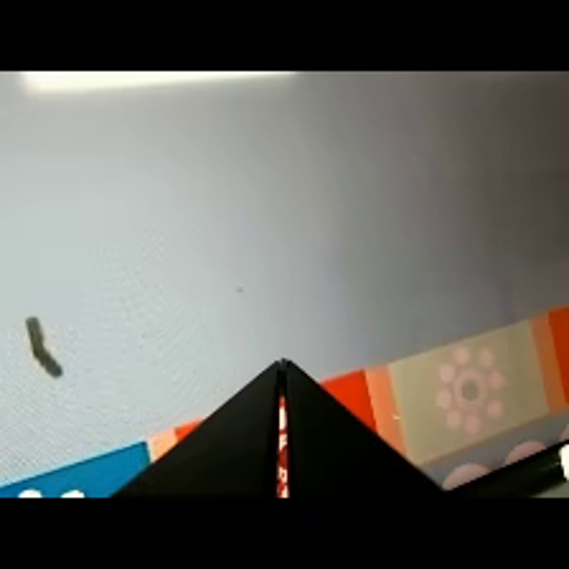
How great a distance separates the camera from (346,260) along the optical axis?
0.41 meters

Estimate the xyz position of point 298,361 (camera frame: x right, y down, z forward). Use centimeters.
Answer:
(2.1, 4.4, 39.7)

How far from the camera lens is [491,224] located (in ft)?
1.51

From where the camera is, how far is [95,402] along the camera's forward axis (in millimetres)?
351

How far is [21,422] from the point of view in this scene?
33.7 centimetres

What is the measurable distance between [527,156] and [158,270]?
303 millimetres

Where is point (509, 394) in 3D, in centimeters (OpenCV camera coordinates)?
(18.5, 7.6, 46.4)

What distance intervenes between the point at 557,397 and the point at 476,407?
0.263 ft

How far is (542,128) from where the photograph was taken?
0.48 metres

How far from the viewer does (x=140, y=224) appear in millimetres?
362

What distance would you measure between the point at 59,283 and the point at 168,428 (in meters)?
0.11

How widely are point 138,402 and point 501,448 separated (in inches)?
10.90

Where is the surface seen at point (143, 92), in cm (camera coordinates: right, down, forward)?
(-7.3, -12.0, 36.3)

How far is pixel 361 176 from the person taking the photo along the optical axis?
0.42 meters

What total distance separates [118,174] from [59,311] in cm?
8.6

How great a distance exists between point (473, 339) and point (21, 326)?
1.022ft

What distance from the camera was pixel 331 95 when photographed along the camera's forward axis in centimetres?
41.0

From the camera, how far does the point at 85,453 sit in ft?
1.14
